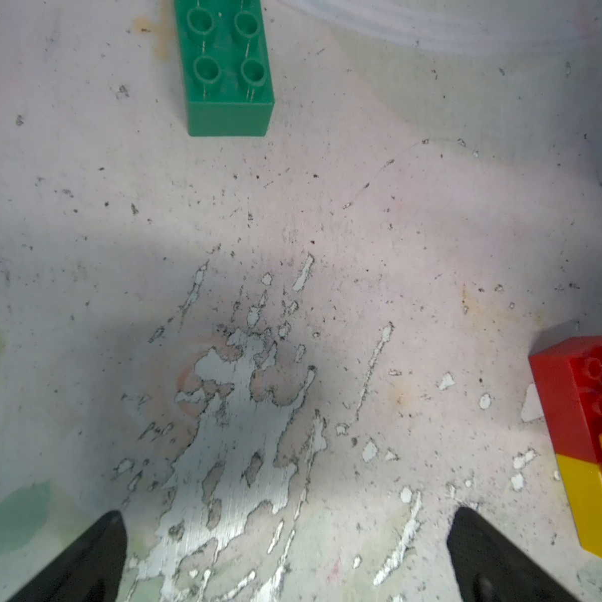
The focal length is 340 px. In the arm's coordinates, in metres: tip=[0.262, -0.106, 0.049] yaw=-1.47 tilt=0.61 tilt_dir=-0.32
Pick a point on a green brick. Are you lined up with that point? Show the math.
Green brick: pixel (229, 68)
Going straight down, the gripper lands at: (260, 466)
Error right in the image ≈ -0.015 m
Error up in the image ≈ 0.137 m
Image right, in the arm's axes = (cos(yaw), sin(yaw)) = (cos(-1.47), sin(-1.47)) = (0.101, -0.995)
Image up, in the arm's axes = (-sin(yaw), cos(yaw)) = (0.995, 0.101)
Move = error right · image right + error up · image up = -0.015 · (0.101, -0.995) + 0.137 · (0.995, 0.101) = (0.135, 0.029) m
Target = tip + move = (0.262, -0.106) + (0.135, 0.029) = (0.397, -0.077) m
Distance to move = √(0.135² + 0.029²) = 0.138 m
Lined up (within 0.02 m)? 0.138 ≥ 0.02, so no
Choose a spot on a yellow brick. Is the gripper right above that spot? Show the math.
Yellow brick: pixel (594, 513)
Going straight down, the gripper lands at: (260, 466)
Error right in the image ≈ 0.153 m
Error up in the image ≈ -0.029 m
Image right, in the arm's axes = (cos(yaw), sin(yaw)) = (cos(-1.47), sin(-1.47)) = (0.101, -0.995)
Image up, in the arm's axes = (-sin(yaw), cos(yaw)) = (0.995, 0.101)
Move = error right · image right + error up · image up = 0.153 · (0.101, -0.995) + (-0.029) · (0.995, 0.101) = (-0.013, -0.155) m
Target = tip + move = (0.262, -0.106) + (-0.013, -0.155) = (0.249, -0.261) m
Distance to move = √((-0.013)² + (-0.155)²) = 0.156 m
Lined up (within 0.02 m)? 0.156 ≥ 0.02, so no
